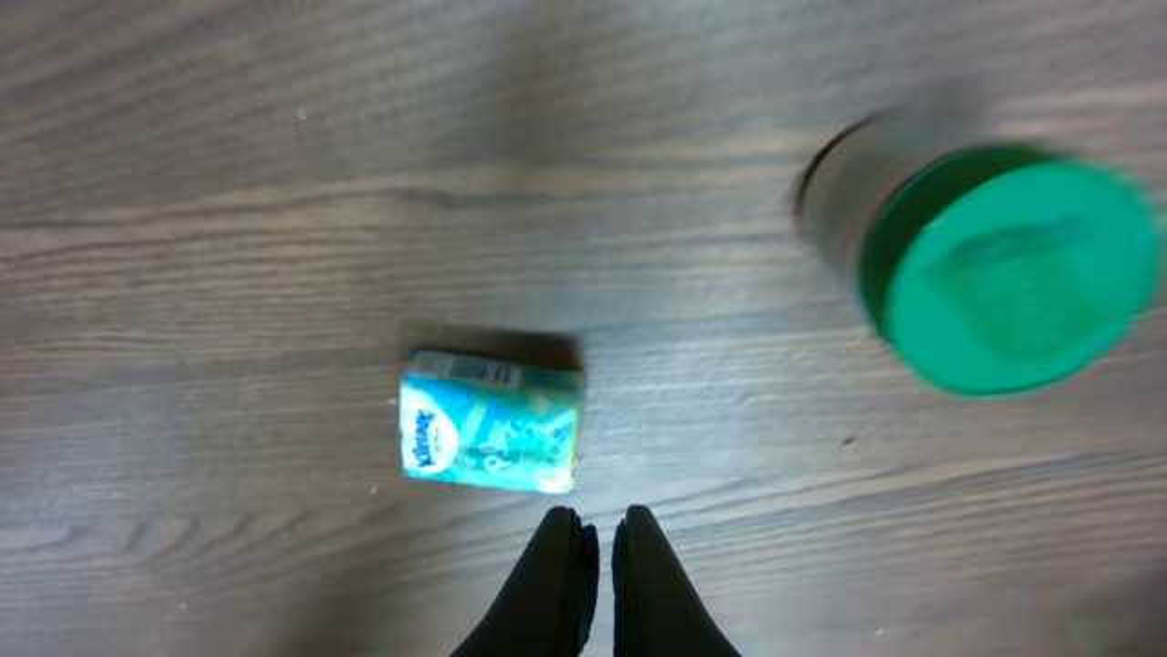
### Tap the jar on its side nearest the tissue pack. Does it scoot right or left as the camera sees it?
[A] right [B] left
[A] right

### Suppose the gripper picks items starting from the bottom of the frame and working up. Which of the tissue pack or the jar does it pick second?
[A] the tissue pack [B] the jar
[B] the jar

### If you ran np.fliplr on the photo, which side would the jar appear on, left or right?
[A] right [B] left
[B] left

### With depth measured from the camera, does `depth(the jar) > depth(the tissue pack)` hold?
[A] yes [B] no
[B] no

